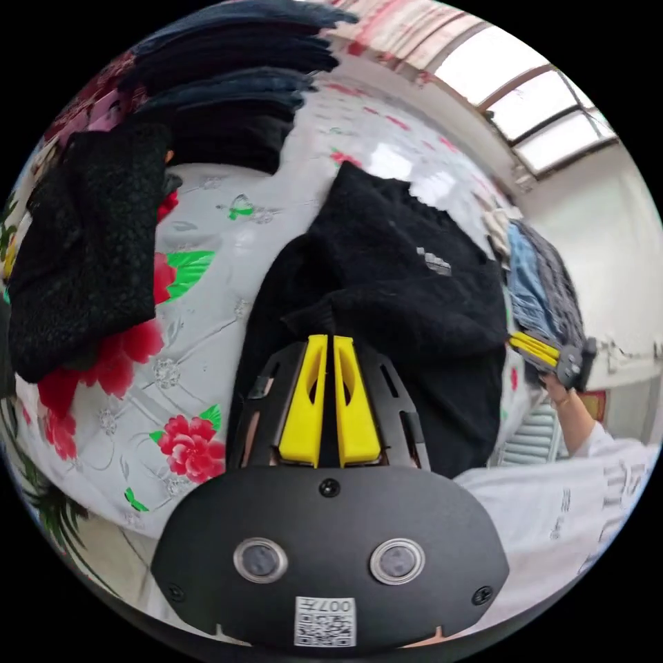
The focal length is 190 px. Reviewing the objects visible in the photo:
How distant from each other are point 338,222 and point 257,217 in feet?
0.358

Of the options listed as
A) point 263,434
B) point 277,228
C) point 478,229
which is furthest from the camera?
point 478,229

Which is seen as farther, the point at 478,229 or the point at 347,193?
the point at 478,229

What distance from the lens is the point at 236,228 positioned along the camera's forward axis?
0.203 meters

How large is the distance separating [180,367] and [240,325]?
79 millimetres

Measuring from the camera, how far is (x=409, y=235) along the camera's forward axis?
300mm

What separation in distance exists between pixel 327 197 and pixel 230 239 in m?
0.155

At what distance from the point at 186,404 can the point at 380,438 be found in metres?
0.192

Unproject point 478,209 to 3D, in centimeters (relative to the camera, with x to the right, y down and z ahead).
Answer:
(56.2, -49.9, 52.7)

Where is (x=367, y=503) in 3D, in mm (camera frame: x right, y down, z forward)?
(10, 46, 42)

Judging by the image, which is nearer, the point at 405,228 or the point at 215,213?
the point at 215,213

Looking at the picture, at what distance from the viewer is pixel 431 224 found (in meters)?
0.340

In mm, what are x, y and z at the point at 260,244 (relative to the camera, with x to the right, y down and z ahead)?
(-90, -115, 211)

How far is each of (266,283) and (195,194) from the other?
0.185 meters

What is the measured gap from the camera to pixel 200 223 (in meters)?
0.185

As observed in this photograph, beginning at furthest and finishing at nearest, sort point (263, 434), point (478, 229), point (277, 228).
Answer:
point (478, 229)
point (277, 228)
point (263, 434)

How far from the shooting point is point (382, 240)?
0.816ft

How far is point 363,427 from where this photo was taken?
2.77 inches

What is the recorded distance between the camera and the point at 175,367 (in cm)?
15.9

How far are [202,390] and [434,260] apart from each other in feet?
1.342

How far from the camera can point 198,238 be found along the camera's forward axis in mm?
182

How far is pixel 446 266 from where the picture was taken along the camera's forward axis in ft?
1.080

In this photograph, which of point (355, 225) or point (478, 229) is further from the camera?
point (478, 229)
